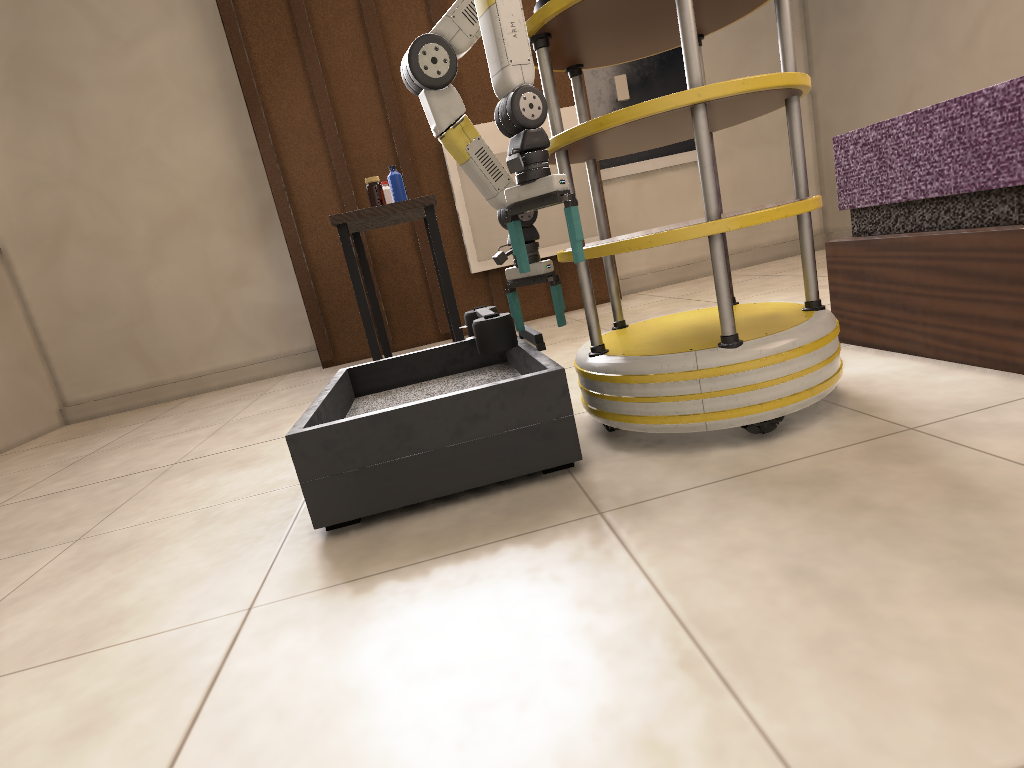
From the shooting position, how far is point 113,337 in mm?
3704

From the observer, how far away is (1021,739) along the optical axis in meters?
0.48

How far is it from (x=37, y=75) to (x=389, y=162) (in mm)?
2043

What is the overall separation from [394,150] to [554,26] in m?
2.60

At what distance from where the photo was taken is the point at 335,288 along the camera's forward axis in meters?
3.64

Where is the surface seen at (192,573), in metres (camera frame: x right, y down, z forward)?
(-0.619, 0.367, 1.140)

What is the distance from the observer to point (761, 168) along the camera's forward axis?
4.13 m

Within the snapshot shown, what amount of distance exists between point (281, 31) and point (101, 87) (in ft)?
3.71

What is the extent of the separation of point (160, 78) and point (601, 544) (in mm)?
3961

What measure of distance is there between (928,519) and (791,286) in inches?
94.67

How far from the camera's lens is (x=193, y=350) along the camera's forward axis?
3.79 metres

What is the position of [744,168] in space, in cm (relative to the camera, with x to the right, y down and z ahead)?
(162.4, -150.5, 411.0)

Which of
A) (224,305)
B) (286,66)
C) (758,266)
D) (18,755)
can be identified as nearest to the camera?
(18,755)

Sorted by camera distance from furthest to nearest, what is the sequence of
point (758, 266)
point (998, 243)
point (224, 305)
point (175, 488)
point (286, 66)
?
1. point (758, 266)
2. point (224, 305)
3. point (286, 66)
4. point (175, 488)
5. point (998, 243)

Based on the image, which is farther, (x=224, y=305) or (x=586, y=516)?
(x=224, y=305)

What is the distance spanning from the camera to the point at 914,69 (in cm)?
325.9

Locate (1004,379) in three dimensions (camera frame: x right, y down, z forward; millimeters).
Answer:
(1018, -9, 1216)

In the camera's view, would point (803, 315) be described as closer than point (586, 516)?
No

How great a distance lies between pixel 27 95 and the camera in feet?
11.14

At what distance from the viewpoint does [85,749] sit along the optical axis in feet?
2.33

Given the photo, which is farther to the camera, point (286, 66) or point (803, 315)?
point (286, 66)

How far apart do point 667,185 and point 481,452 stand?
11.239ft

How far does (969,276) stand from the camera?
128.4 cm
